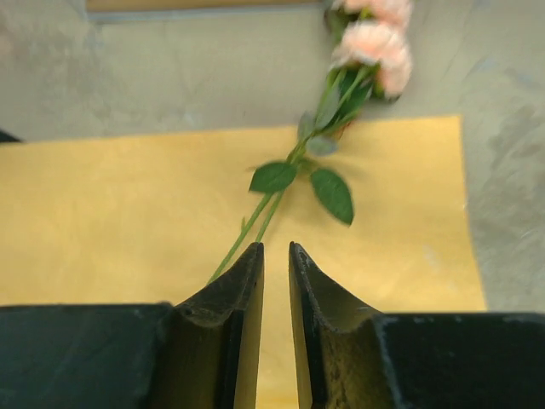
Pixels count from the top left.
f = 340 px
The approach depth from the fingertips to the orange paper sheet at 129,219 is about 13.3 centimeters.
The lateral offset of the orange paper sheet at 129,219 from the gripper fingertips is 15.5 centimeters to the left.
